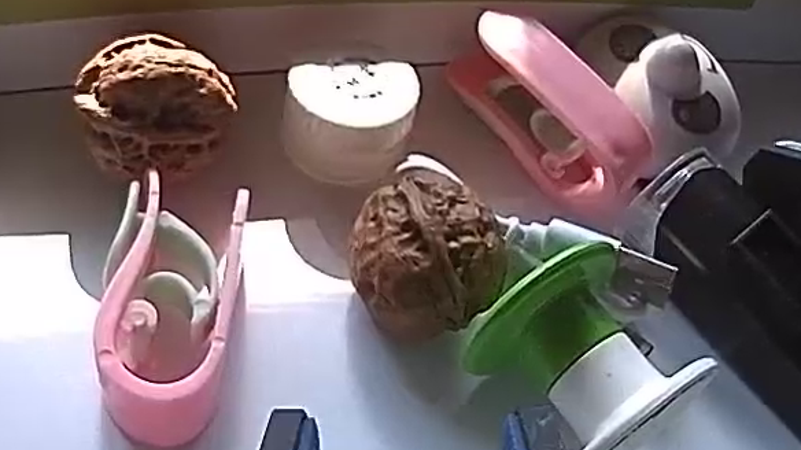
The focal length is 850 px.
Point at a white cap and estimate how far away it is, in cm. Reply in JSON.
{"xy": [349, 115], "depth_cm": 16.4}
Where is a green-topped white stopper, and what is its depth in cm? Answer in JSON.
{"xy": [579, 335], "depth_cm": 13.6}
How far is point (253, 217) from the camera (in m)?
0.167
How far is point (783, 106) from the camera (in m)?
0.226
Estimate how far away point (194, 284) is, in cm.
14.1
